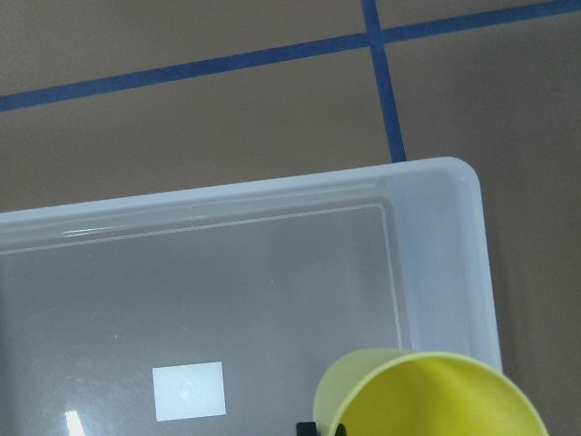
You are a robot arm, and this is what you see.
Calculate the distance from the surface at (x=282, y=171) to the surface at (x=359, y=310).
[a] 2.2 cm
[b] 10.7 cm
[c] 6.3 cm
[d] 3.7 cm
b

Of the two, the surface at (x=282, y=171) and the surface at (x=517, y=402), which one is farther back?
[a] the surface at (x=517, y=402)
[b] the surface at (x=282, y=171)
b

how far away is the surface at (x=359, y=310) from the camera in this shot
[a] 14.0 cm
[b] 28.4 cm
b

Does the surface at (x=388, y=191) sit beyond the 39 cm mark from the camera?
[a] Yes
[b] No
b

Checking: how far is the surface at (x=491, y=380) from my camera right now?
[a] 18.2 cm
[b] 9.8 cm
a

